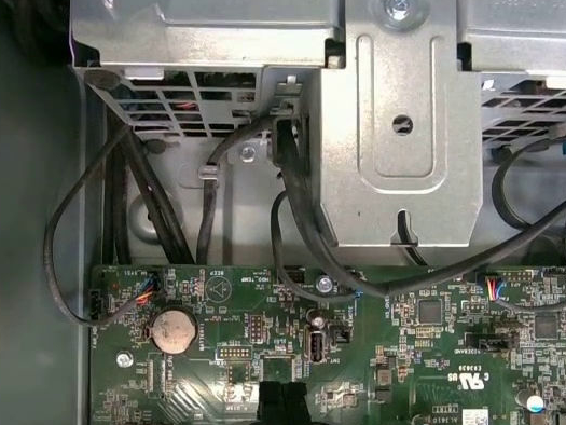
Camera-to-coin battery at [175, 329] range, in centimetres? 19.1cm.
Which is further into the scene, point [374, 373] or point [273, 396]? Point [374, 373].
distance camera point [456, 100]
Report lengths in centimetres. 13.1cm.
